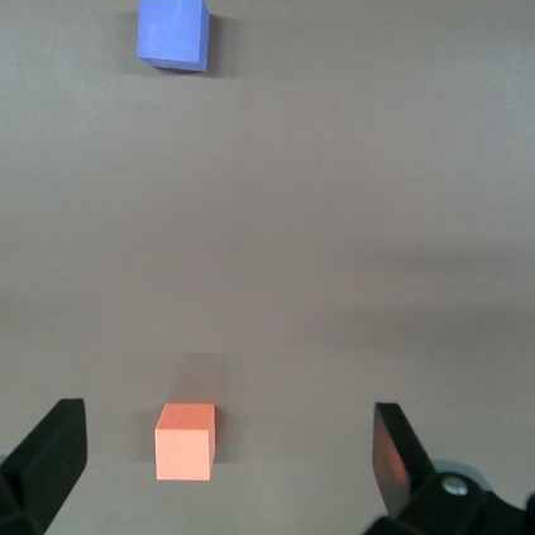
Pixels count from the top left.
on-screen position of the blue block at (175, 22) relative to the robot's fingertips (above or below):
above
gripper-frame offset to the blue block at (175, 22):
left 2.9 in, up 8.9 in and forward 13.1 in
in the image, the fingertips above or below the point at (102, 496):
above
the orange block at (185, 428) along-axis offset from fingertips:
14.3 in
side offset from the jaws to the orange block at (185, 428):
left 3.0 in
